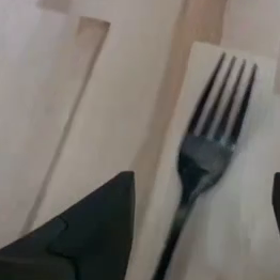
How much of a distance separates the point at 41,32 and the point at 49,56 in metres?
0.016

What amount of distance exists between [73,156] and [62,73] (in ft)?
0.143

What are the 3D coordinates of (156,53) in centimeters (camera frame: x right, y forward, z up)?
(0.9, 17.2, 4.3)

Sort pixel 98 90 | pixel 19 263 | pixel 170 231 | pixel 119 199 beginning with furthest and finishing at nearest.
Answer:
1. pixel 98 90
2. pixel 170 231
3. pixel 119 199
4. pixel 19 263

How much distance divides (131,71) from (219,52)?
1.78 inches

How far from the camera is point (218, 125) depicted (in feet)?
0.513

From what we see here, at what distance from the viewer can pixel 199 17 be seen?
179 millimetres

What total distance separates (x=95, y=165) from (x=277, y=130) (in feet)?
0.275

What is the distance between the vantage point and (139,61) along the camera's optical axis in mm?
172

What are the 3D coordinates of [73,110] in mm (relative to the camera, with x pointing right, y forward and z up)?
(-31, 165, 14)

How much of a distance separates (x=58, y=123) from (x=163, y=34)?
0.069 m

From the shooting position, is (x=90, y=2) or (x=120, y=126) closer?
(x=120, y=126)

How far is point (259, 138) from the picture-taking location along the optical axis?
154 millimetres

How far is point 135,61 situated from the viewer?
0.172 m

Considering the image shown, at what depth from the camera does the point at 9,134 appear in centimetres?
16.3

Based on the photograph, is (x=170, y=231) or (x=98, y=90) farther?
(x=98, y=90)

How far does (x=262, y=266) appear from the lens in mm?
135

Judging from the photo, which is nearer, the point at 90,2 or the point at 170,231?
the point at 170,231

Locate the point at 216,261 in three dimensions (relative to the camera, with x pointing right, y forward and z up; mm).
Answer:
(31, 137, -48)

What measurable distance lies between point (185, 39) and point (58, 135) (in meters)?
0.079

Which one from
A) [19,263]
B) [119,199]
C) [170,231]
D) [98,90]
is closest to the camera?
[19,263]

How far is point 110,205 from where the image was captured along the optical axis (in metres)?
0.081

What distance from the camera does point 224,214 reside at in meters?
0.144
